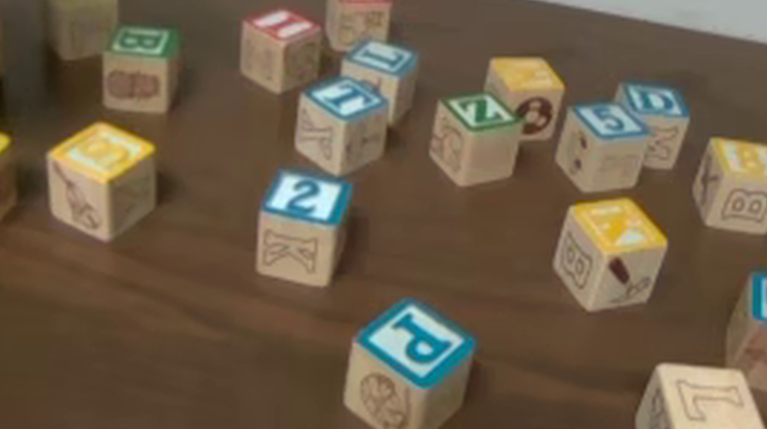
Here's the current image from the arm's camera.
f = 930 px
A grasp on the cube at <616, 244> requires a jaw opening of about 4.4 centimetres.
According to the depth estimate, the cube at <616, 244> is 36.0 centimetres from the camera.
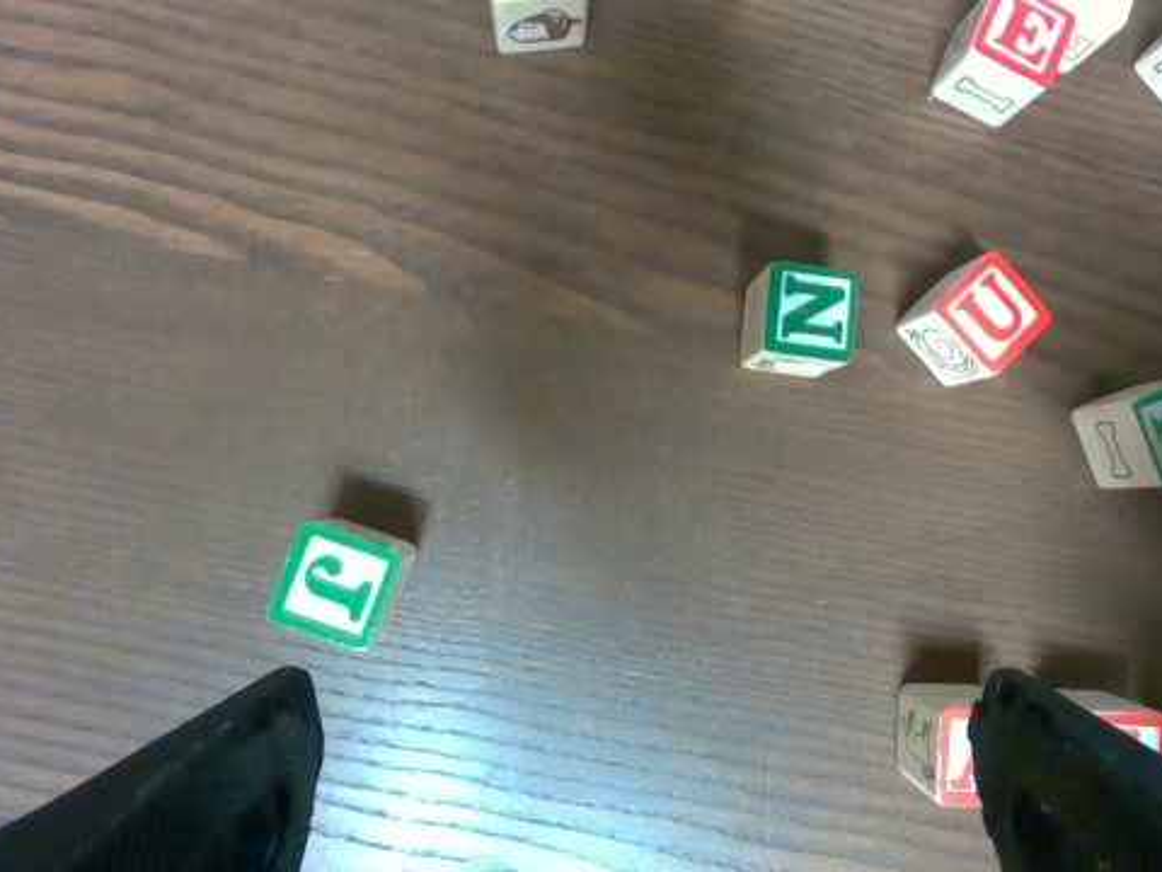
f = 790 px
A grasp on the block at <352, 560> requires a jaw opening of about 3.2 centimetres.
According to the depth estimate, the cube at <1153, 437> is 25.4 centimetres from the camera.
